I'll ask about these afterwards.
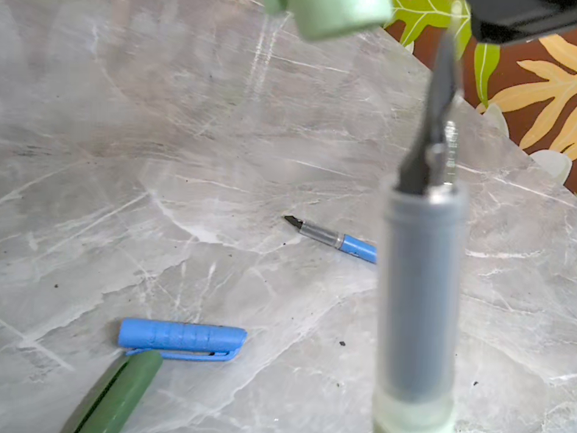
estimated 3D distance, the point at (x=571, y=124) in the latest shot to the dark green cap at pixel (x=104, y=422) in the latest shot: 62.9 centimeters
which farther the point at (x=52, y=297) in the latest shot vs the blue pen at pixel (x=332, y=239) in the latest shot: The blue pen at pixel (x=332, y=239) in the latest shot
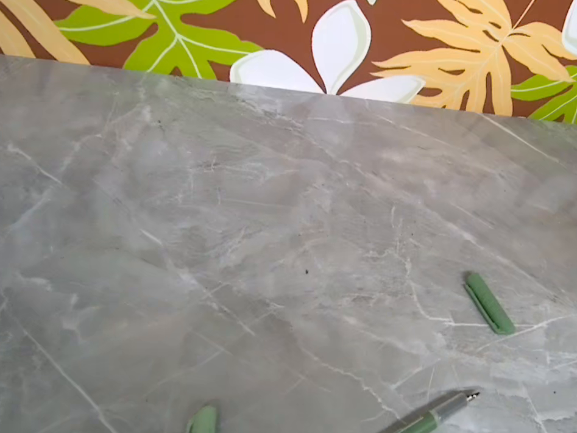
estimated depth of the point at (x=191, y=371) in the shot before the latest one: 22.7 centimeters
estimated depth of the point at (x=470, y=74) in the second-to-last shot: 61.1 centimeters
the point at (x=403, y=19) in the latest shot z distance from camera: 45.1 centimeters
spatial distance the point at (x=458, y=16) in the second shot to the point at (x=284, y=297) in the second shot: 35.0 centimeters
